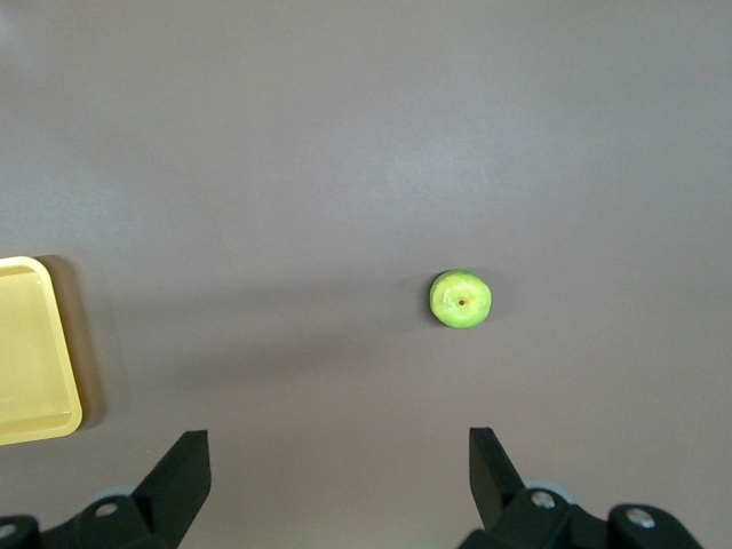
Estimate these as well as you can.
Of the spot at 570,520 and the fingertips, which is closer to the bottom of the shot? The spot at 570,520 is closer to the bottom edge than the fingertips.
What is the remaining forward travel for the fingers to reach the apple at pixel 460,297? Roughly 411 mm.
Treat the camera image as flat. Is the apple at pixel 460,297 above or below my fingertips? In the camera image, the apple at pixel 460,297 is above the fingertips.
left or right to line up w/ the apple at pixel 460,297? My answer: right.
